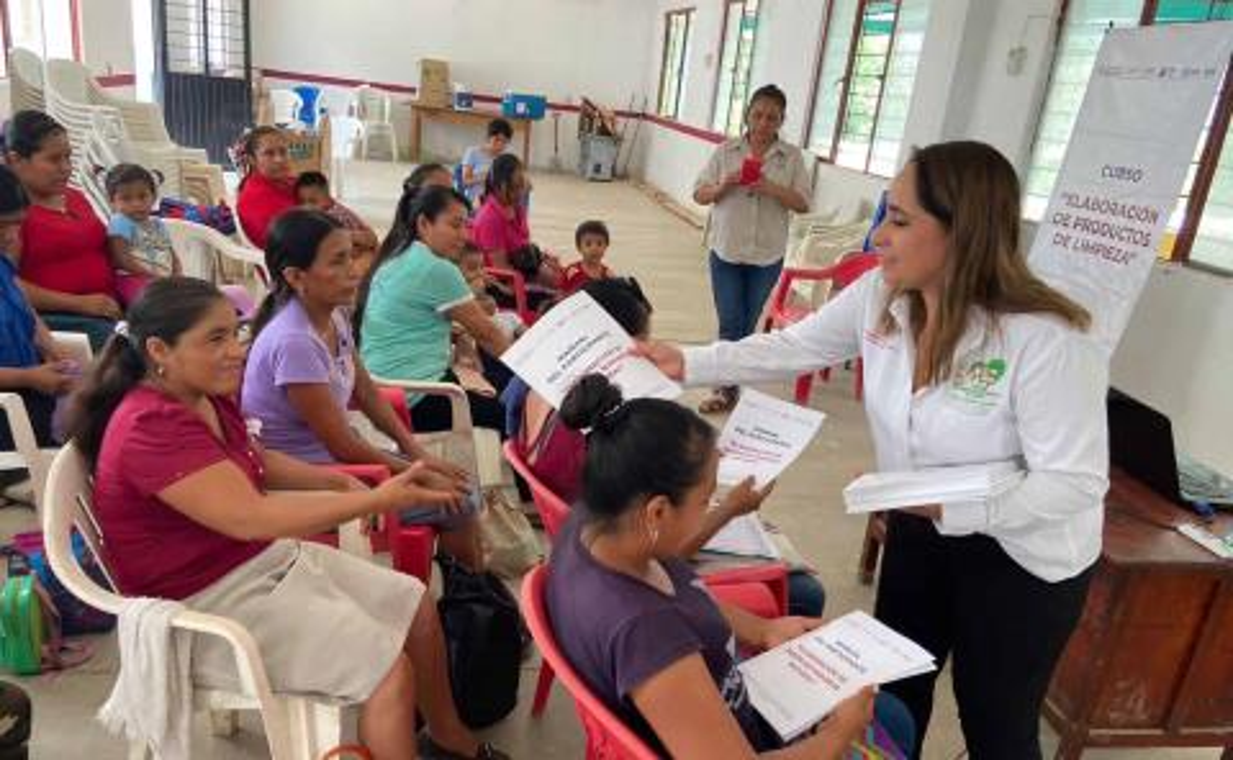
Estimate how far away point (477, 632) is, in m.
1.95
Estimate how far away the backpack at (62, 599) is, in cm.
215.2
